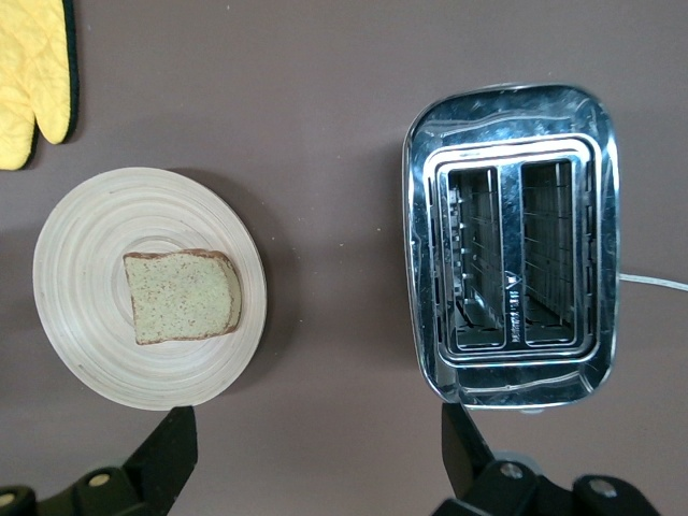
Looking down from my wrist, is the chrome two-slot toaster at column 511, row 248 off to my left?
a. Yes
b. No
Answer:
b.
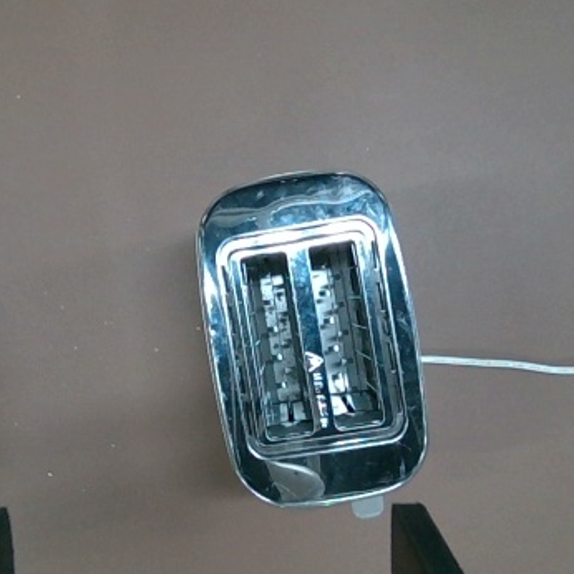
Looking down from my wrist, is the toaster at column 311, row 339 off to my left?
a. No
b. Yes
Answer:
a.
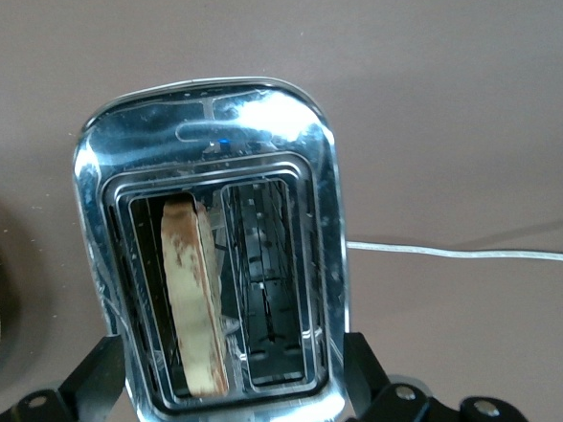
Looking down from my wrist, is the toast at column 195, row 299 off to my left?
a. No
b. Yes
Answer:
b.
